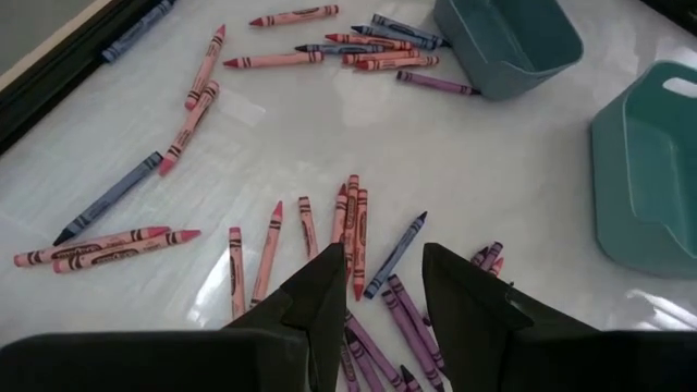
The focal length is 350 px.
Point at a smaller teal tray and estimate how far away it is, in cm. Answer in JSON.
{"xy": [645, 130], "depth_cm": 41.9}
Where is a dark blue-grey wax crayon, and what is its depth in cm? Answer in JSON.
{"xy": [138, 173], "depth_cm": 26.3}
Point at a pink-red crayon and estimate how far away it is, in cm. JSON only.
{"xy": [83, 261], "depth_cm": 23.5}
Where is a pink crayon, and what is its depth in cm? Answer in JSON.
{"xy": [281, 17], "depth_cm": 34.1}
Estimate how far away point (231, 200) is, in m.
0.28
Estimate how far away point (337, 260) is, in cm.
9.2
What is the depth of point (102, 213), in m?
0.25
